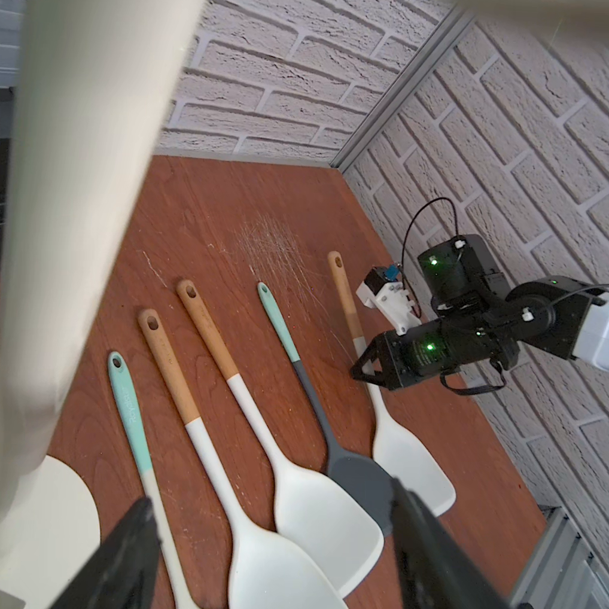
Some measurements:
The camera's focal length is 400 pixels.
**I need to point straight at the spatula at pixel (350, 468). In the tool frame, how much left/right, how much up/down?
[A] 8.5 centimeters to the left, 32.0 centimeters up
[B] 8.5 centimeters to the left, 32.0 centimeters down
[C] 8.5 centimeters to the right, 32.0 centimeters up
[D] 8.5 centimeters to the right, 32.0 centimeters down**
D

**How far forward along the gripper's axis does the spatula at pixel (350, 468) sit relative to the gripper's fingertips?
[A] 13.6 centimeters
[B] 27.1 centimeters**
B

